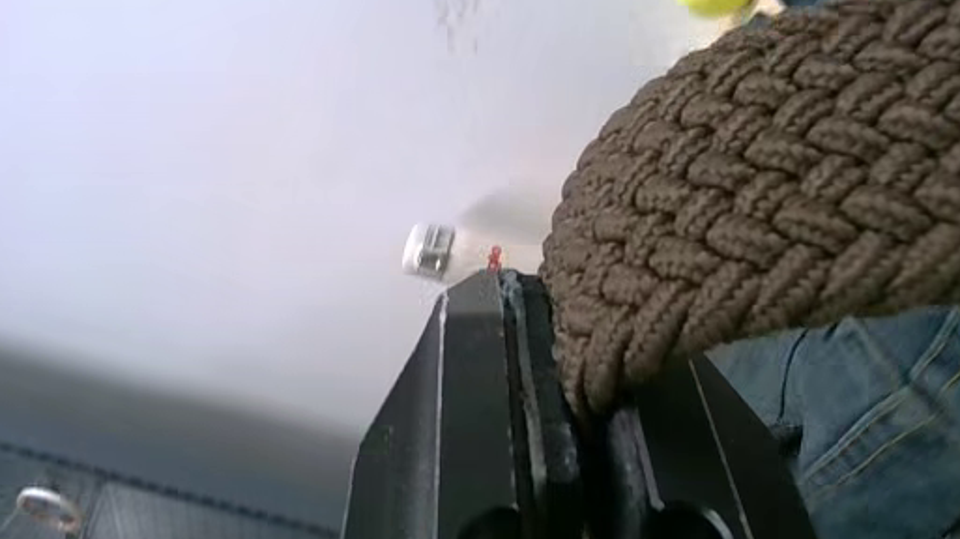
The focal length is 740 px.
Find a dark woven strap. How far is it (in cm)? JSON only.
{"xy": [880, 152], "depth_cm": 6.3}
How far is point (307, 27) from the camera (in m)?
0.683
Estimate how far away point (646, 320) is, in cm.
6.4
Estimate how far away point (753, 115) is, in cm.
6.7
